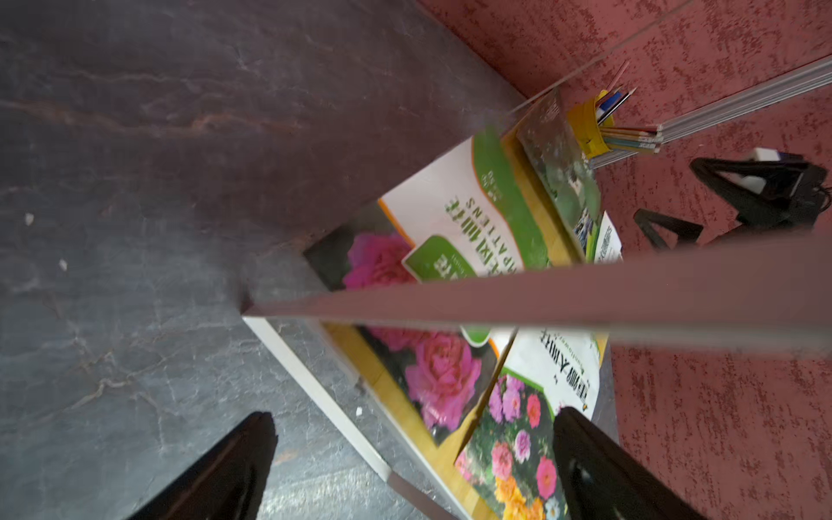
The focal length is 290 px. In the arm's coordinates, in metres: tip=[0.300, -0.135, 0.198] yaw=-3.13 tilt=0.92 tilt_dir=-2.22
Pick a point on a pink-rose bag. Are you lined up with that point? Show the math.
Pink-rose bag: at (428, 361)
Where the gripper would land if lowered straight down: (371, 406)
Gap right in the picture: about 0.026 m
Gap up in the picture: about 0.015 m
Picture right, in the arm's axes = (cos(yaw), sin(yaw)) = (cos(-3.13), sin(-3.13)) = (-1.000, -0.012)
Picture up, in the arm's axes = (-sin(yaw), cos(yaw)) = (0.012, -1.000)
Move = gap right * picture right + gap up * picture up = 0.026 * (-1.000, -0.012) + 0.015 * (0.012, -1.000) = (-0.026, -0.015) m
Goal = tip + move = (0.300, -0.135) + (-0.026, -0.015) = (0.274, -0.150) m
Length of the move = sqrt((-0.026)^2 + (-0.015)^2) = 0.030 m
Lined up (within 0.02 m)? 0.030 >= 0.02, so no
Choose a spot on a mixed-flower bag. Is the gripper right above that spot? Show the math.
Mixed-flower bag: at (518, 440)
Where the gripper would land if lowered straight down: (371, 406)
Gap right in the picture: about 0.090 m
Gap up in the picture: about -0.029 m
Picture right, in the arm's axes = (cos(yaw), sin(yaw)) = (cos(-3.13), sin(-3.13)) = (-1.000, -0.012)
Picture up, in the arm's axes = (-sin(yaw), cos(yaw)) = (0.012, -1.000)
Move = gap right * picture right + gap up * picture up = 0.090 * (-1.000, -0.012) + (-0.029) * (0.012, -1.000) = (-0.090, 0.028) m
Goal = tip + move = (0.300, -0.135) + (-0.090, 0.028) = (0.210, -0.107) m
Length of the move = sqrt((-0.090)^2 + 0.028^2) = 0.094 m
Lined up (within 0.02 m)? 0.094 >= 0.02, so no
